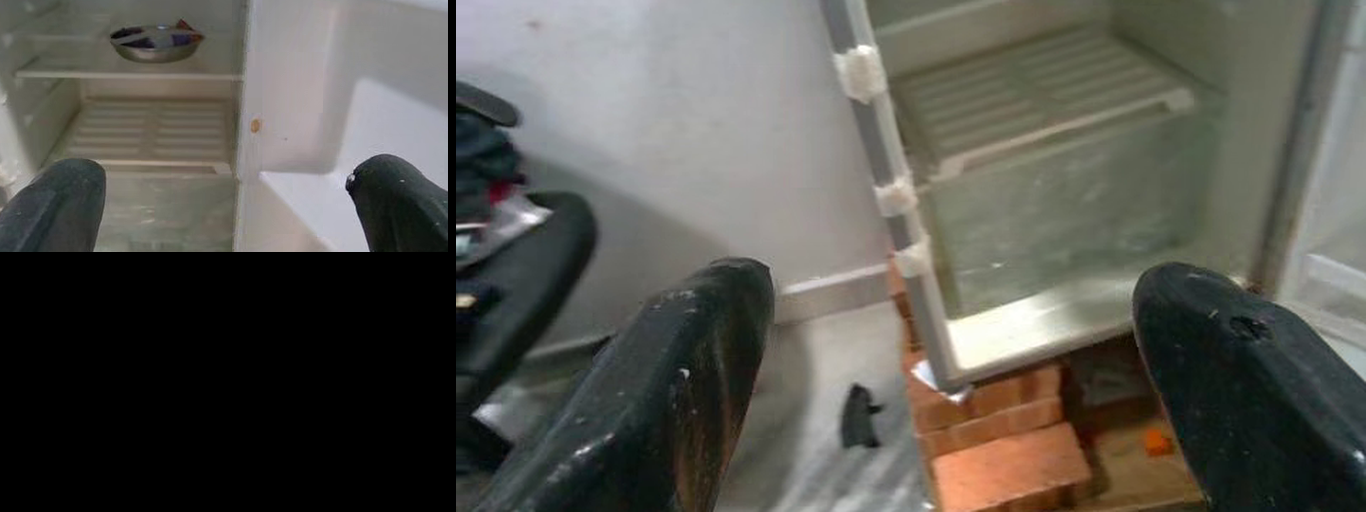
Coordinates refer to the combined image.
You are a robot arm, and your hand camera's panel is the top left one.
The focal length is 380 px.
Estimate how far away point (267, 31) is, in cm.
32.0
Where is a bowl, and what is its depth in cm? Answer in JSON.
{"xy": [155, 42], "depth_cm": 60.6}
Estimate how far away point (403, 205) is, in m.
0.077
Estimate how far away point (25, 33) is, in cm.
54.7
